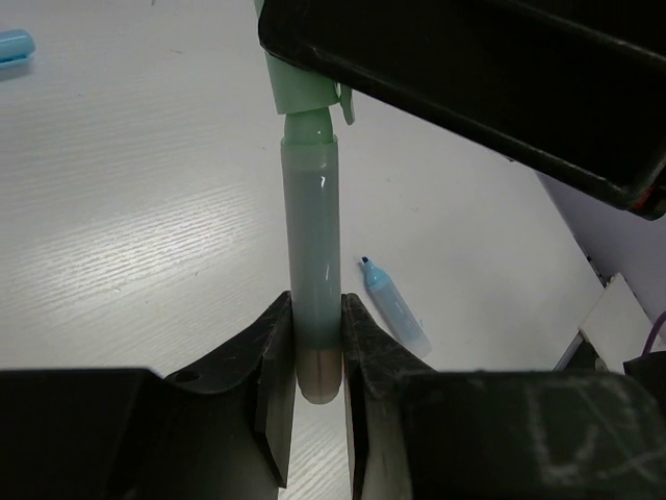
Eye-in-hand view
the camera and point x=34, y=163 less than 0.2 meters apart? No
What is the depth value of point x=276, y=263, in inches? It's 12.8 inches away.
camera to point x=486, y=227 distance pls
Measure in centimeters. Around 49.8 centimeters.
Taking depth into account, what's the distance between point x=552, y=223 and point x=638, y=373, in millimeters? They're about 273 millimeters apart.
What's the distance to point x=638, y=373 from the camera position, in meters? 0.375 meters from the camera.
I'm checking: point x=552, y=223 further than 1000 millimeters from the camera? No
